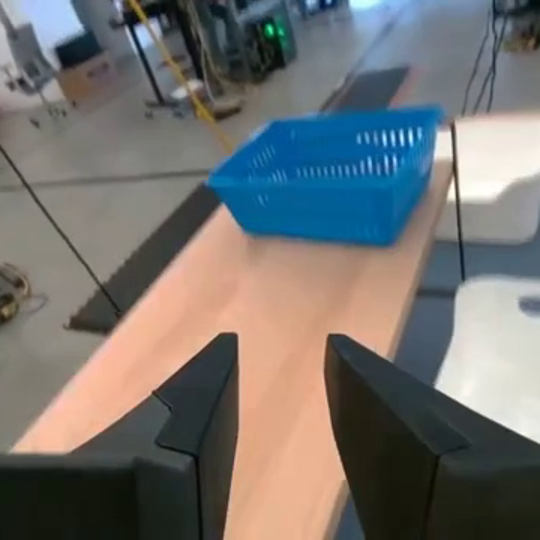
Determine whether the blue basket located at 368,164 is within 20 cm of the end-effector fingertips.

No

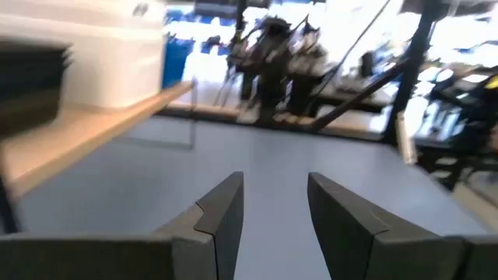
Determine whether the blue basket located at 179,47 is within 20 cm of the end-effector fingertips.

No

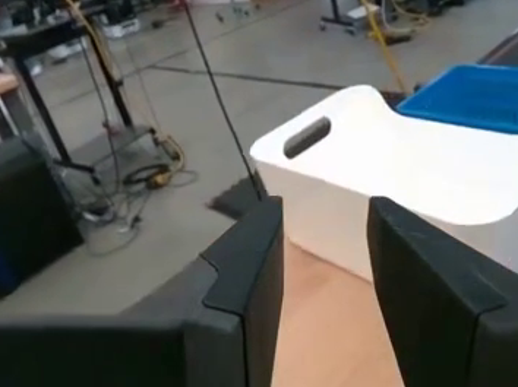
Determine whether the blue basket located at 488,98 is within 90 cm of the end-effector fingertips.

Yes

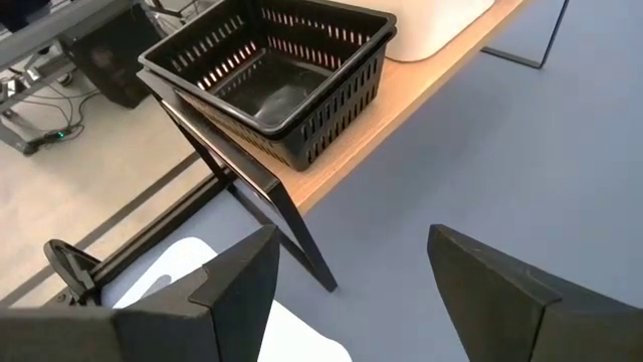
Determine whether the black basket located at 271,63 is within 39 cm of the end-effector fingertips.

Yes

